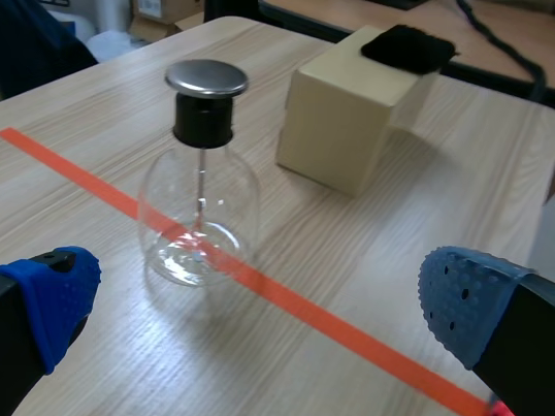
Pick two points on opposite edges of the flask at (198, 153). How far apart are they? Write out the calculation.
Real span ≈ 15.9 cm
Edges: (198, 60), (198, 285)
Apparent span = 285 − 60 = 225 px
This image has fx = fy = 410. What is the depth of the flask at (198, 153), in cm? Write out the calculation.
Distance from the camera = focal length × real span ÷ apparent span = 410 × 15.9 ÷ 225 = 29.0 cm
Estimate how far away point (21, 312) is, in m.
0.08
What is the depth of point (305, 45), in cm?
68.5
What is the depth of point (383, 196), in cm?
41.7
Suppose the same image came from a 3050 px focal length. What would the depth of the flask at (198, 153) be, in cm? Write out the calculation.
Distance from the camera = focal length × real span ÷ apparent span = 3050 × 15.9 ÷ 225 = 215.5 cm
